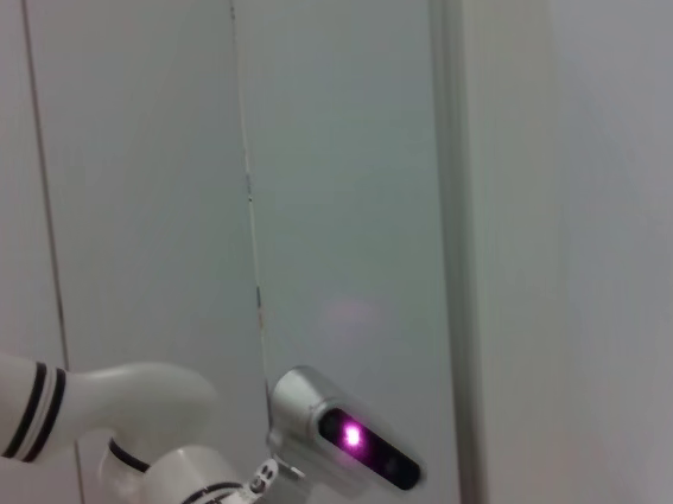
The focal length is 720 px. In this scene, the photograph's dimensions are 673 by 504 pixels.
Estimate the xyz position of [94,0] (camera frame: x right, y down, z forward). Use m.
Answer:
(-0.454, -0.473, 1.388)

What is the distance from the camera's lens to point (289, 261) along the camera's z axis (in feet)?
4.477

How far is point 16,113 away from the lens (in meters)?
1.434

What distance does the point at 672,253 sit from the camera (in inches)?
24.87

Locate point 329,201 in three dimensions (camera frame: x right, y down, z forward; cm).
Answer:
(-1.3, -9.4, 131.9)

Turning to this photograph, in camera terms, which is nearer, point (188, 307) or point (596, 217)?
point (596, 217)

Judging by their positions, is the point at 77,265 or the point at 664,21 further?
the point at 77,265

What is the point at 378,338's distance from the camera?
4.364ft

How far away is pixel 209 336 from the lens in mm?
1451

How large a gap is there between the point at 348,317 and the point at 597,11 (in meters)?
0.760

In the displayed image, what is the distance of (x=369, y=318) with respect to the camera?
4.360ft

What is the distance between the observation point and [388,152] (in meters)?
1.269

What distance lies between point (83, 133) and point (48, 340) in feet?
1.391

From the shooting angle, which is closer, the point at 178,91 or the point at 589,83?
the point at 589,83

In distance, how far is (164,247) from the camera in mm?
1429

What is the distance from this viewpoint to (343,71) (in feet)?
4.165

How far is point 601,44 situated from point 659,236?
0.205 m

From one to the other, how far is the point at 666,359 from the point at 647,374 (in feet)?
0.125

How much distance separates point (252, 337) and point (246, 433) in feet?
0.691

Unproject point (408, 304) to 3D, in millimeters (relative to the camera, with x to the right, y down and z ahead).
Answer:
(132, 95, 1302)

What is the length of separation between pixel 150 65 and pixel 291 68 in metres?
0.280
